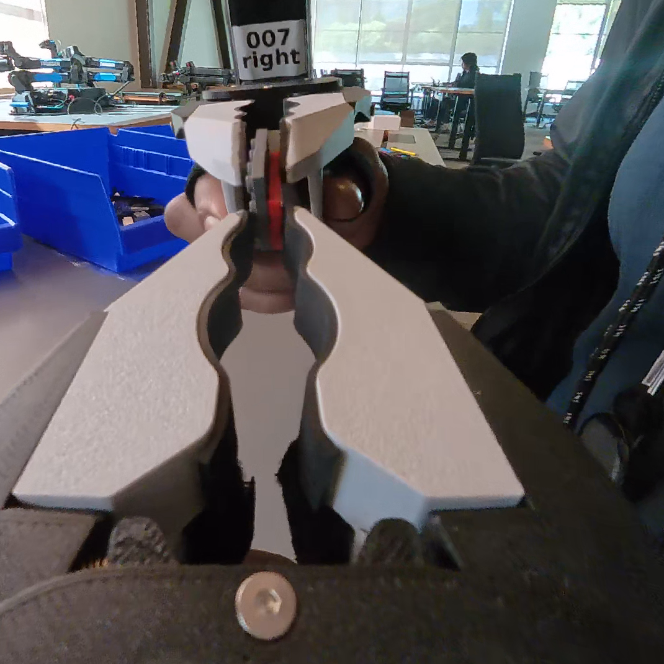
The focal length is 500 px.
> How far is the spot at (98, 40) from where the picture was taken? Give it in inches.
Roughly 168.6 in.
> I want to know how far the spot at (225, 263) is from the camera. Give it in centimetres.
About 10.5 cm from the camera.
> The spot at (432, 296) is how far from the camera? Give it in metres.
The depth is 0.343 m.
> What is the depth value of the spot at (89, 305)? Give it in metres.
Its depth is about 0.415 m.
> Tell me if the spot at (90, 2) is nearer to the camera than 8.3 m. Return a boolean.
true
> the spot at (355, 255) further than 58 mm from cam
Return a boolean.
true
